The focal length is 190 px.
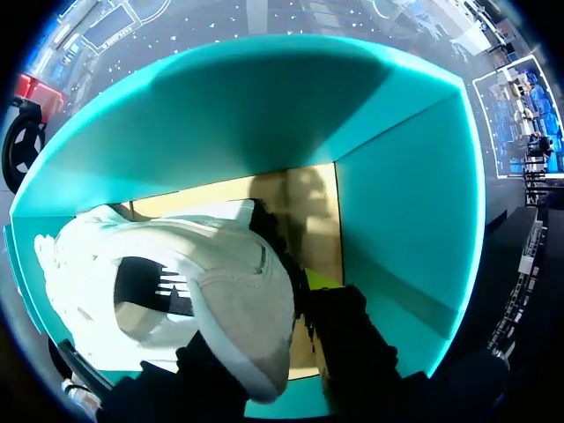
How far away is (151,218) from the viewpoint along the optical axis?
0.153 metres

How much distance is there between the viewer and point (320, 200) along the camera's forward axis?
0.545 ft

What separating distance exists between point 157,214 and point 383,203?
0.191 metres

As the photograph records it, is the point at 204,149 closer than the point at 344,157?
Yes

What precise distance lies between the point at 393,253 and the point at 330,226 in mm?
82

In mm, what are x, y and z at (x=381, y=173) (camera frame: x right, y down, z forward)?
(53, -17, 94)

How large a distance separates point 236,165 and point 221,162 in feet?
0.045

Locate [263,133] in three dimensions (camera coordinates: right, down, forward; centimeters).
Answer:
(-0.9, -2.7, 7.0)

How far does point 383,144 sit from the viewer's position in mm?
86

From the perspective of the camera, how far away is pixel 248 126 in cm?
6.1

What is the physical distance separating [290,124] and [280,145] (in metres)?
0.025

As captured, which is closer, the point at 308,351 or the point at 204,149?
the point at 204,149

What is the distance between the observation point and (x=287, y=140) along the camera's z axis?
0.084m

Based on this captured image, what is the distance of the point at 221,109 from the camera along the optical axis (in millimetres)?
45

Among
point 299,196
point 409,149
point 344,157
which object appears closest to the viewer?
point 409,149

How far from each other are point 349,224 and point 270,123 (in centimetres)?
11.5

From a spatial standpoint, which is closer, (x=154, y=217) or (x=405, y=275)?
(x=405, y=275)

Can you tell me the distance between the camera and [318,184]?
0.165 metres

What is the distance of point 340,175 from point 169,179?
5.26 inches

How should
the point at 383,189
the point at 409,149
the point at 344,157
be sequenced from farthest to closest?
1. the point at 344,157
2. the point at 383,189
3. the point at 409,149

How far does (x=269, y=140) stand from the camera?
0.080 metres

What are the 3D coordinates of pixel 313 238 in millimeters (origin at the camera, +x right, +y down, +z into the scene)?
(25, 32, 168)

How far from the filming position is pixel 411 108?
5.4 centimetres
